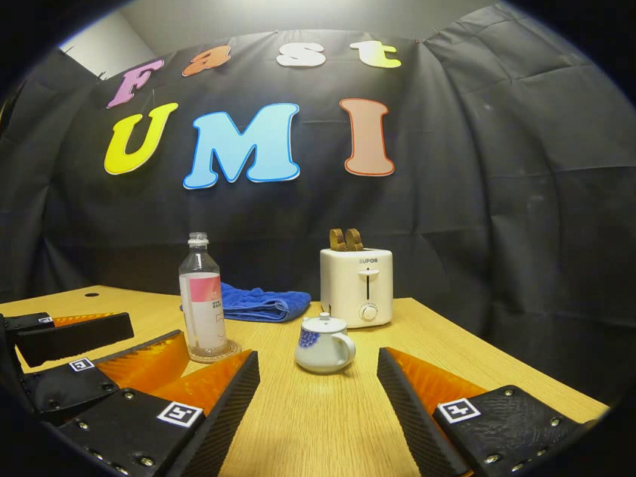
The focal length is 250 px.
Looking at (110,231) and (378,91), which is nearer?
(110,231)

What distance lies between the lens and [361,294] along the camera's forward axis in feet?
1.358

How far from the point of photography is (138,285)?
2.041ft

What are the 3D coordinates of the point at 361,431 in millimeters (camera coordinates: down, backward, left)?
(198, -150, -41)

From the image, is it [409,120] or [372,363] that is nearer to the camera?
[372,363]

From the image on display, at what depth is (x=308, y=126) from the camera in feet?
2.155

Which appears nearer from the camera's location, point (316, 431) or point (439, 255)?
point (316, 431)

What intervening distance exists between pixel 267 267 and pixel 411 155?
58.2 centimetres

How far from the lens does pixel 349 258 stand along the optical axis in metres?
0.416

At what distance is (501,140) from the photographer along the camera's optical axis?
0.474 meters

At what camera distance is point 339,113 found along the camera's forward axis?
67.1 cm

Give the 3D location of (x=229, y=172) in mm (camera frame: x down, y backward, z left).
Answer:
(-212, -626, 246)

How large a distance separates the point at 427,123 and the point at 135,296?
3.733 feet

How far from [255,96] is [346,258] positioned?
670 millimetres

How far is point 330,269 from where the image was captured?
446 millimetres

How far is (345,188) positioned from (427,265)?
1.130 feet

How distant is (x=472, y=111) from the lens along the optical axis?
1.821 ft
